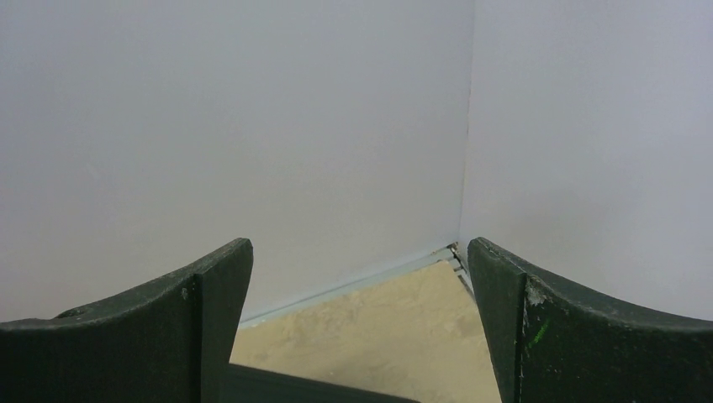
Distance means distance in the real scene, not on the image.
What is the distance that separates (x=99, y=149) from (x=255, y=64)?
0.720 feet

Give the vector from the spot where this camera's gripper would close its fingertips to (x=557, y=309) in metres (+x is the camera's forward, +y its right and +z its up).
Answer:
(-0.066, 0.047, -0.008)

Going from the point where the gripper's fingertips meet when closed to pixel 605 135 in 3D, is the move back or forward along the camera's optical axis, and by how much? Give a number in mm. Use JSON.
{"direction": "forward", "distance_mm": 205}

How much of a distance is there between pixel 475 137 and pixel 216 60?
39.8 centimetres

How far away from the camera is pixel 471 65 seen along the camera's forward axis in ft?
1.754

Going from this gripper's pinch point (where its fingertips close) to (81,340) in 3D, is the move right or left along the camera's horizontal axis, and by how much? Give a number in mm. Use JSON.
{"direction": "left", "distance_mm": 44}

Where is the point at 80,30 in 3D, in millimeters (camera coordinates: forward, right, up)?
(369, -291, 181)

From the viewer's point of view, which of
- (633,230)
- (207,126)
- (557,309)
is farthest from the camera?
(207,126)

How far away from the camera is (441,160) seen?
24.89 inches

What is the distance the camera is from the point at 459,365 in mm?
602

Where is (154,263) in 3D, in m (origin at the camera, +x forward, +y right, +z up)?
(0.573, -0.332, -0.090)

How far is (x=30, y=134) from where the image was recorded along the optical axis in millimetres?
410

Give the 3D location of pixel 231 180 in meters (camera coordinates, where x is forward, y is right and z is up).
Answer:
(0.525, -0.190, 0.038)

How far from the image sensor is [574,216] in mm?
431

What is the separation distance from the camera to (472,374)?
23.13 inches

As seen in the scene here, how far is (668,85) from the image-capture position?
284 millimetres

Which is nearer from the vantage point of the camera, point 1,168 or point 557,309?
point 557,309

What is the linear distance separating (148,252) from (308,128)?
316 mm

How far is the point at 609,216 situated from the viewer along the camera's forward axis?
1.248 ft

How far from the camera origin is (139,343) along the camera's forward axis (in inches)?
2.87

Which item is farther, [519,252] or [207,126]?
[519,252]

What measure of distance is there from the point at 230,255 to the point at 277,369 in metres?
0.589

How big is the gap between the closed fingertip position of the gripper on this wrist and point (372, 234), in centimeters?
54.2

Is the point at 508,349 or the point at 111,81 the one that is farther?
the point at 111,81

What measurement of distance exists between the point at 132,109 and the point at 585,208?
21.31 inches

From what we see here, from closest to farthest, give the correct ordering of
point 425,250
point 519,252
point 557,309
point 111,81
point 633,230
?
point 557,309 < point 633,230 < point 111,81 < point 519,252 < point 425,250

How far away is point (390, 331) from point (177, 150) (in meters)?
0.460
